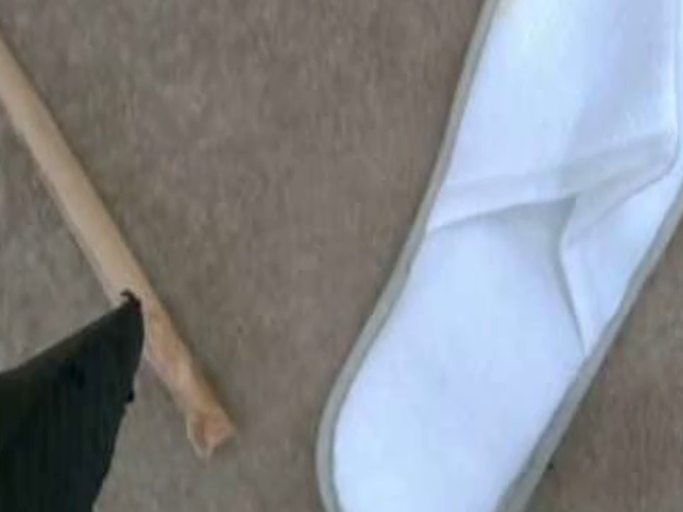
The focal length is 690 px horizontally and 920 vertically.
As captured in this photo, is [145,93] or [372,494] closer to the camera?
[372,494]

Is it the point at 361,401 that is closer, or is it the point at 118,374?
the point at 118,374

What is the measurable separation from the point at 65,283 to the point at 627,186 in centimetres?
25.0

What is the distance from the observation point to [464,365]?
0.918 ft

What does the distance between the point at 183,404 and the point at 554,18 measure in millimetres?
205

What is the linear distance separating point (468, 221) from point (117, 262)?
160mm

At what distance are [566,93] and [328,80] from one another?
0.111 m

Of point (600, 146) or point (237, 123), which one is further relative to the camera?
point (237, 123)

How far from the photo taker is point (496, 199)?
286 millimetres

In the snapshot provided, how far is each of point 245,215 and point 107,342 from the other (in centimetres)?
21.5

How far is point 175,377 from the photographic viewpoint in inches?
11.99

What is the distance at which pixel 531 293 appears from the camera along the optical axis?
0.284 metres

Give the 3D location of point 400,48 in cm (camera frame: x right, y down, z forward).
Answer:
(2.8, -7.3, 32.8)

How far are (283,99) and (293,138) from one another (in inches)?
0.62

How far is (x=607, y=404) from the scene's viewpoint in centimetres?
29.2

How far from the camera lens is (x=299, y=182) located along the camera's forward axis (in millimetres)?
324

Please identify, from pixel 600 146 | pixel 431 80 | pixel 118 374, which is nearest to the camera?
pixel 118 374

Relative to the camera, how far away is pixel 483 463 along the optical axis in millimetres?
277

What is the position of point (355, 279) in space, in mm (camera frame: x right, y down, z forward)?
(6, 9, 313)

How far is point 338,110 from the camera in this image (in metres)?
0.327

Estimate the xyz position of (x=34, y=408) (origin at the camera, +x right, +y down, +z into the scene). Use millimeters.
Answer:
(-40, 15, 88)

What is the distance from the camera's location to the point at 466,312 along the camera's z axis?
0.284 metres

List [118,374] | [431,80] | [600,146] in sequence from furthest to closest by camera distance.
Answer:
[431,80]
[600,146]
[118,374]
